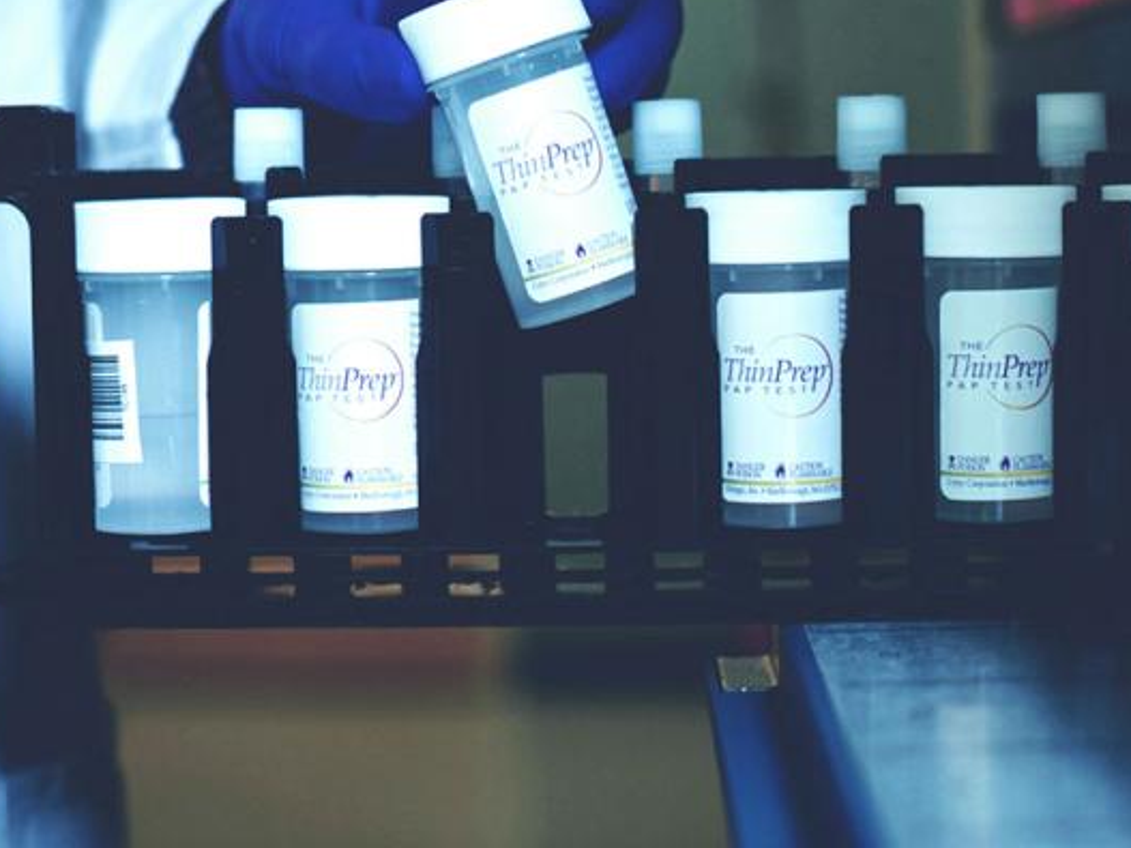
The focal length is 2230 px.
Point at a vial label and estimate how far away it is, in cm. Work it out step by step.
Location: (556, 183)
Edges: (531, 82), (584, 288)
Apparent span = √((584 − 531)² + (288 − 82)²) = 213 px
Actual span ≈ 4.1 cm
Depth = focal length × actual span / apparent span = 2230 × 4.1 / 213 = 42.9 cm
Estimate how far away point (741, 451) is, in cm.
41.5
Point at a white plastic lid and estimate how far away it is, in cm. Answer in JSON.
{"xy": [494, 22], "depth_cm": 42.9}
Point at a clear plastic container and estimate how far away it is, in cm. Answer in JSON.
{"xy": [535, 140], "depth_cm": 42.5}
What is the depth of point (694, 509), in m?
0.418
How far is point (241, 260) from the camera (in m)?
0.414
